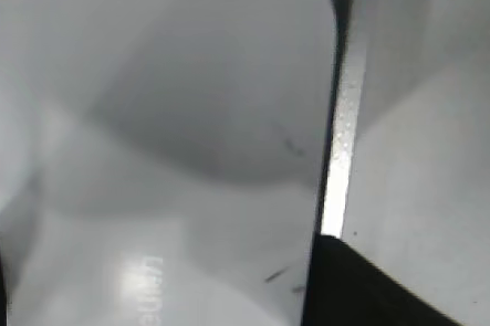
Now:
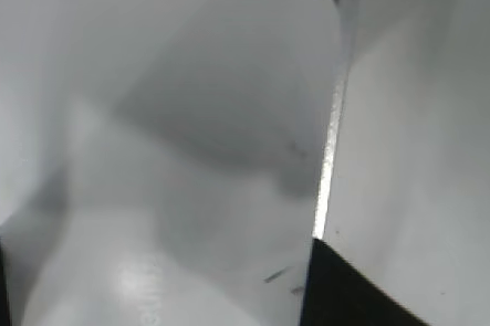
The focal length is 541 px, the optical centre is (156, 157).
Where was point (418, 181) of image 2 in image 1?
[448, 173]
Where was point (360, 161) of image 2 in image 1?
[380, 151]
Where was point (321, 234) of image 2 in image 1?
[336, 236]
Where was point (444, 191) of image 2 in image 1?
[477, 184]
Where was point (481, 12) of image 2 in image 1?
out of view
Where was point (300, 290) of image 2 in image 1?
on the gripper
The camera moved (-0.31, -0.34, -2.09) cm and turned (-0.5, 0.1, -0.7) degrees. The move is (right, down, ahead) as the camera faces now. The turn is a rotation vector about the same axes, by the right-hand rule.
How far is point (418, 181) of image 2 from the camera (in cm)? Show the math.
Match in image 1: (448, 173)
Lens distortion: small
With the camera's turn undone = (448, 173) rotated by (0.5, -0.1, 0.7) degrees = (447, 172)
Disparity in x = 447 - 418 = 29 px
Pixels from centre = 447 - 156 = 291 px
Depth = (focal length * move right - pixels from centre * move ahead) / disparity = (541 * (-0.31) - 291 * (-2.09)) / 29 = (-167.71 - (-608.19)) / 29 = 440.48 / 29 = 15.2 cm
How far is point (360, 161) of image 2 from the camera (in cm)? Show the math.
Match in image 1: (380, 151)
Lens distortion: small
With the camera's turn undone = (380, 151) rotated by (0.5, -0.1, 0.7) degrees = (379, 149)
Disparity in x = 379 - 360 = 19 px
Pixels from centre = 379 - 156 = 223 px
Depth = (focal length * move right - pixels from centre * move ahead) / disparity = (541 * (-0.31) - 223 * (-2.09)) / 19 = (-167.71 - (-466.07)) / 19 = 298.36 / 19 = 15.7 cm
